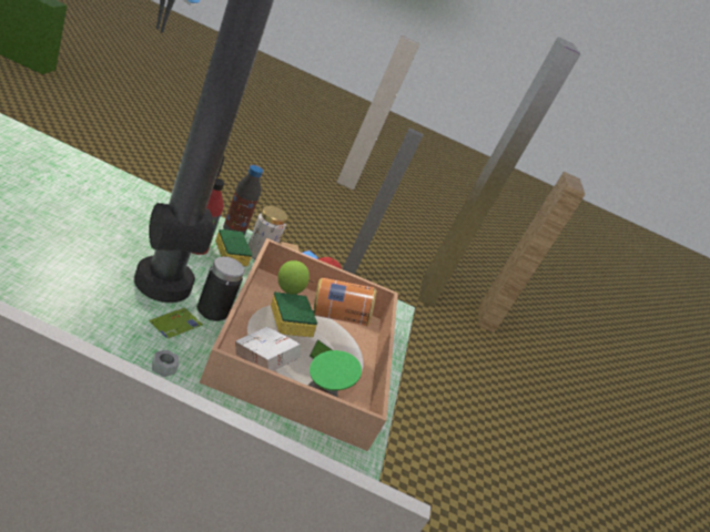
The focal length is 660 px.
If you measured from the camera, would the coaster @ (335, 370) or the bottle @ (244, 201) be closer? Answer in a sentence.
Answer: It looks like the coaster is nearer.
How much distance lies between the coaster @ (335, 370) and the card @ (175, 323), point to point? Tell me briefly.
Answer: Around 0.298 meters, point to point.
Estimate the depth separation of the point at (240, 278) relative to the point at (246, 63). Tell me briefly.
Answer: 0.170 meters, approximately.
